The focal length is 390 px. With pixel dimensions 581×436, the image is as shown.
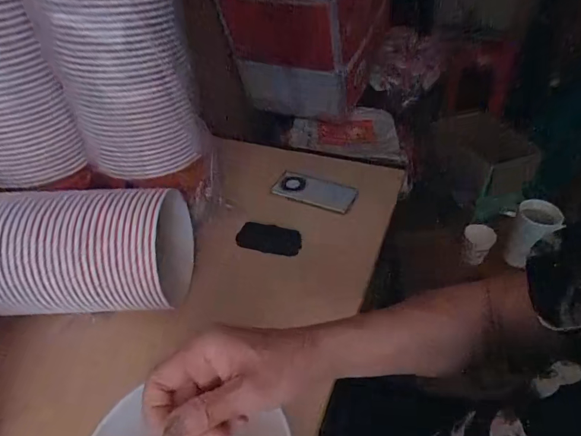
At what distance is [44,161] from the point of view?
0.591 meters

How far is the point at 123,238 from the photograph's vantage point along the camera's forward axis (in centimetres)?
54.5

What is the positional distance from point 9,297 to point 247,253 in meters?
0.319

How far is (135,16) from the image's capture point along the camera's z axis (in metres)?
0.509

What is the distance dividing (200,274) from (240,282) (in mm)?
66

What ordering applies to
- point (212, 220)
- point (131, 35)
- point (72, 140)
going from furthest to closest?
point (212, 220) → point (72, 140) → point (131, 35)

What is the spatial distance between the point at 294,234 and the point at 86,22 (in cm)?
40.2

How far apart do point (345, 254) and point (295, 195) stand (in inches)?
6.70

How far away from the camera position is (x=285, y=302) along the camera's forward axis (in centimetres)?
66.5

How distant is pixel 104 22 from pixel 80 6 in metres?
0.026

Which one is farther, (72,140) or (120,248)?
(72,140)

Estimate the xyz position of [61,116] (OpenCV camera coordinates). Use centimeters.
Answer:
(-32.0, -14.1, 58.1)

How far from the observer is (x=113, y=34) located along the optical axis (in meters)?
0.504

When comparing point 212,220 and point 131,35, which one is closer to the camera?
point 131,35

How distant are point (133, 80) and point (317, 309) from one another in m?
0.439

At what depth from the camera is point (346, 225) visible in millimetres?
712

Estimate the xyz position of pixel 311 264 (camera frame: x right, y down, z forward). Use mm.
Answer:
(38, 82, 669)

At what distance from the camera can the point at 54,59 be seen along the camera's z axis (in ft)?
1.728

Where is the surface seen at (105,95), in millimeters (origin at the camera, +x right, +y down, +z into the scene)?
(-247, -164, 556)

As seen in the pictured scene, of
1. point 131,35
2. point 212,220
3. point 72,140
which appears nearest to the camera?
point 131,35

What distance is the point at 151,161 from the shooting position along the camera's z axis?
626mm

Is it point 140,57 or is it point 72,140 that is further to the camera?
point 72,140

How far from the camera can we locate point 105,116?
57.4 cm
